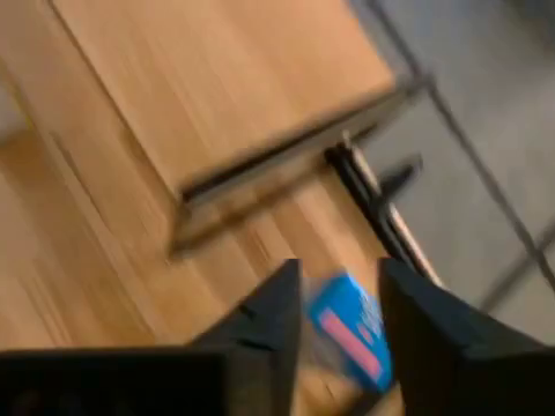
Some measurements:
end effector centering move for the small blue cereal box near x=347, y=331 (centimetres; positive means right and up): [1.5, -11.1]
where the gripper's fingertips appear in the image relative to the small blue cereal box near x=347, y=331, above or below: above
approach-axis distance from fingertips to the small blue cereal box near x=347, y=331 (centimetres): 11.2
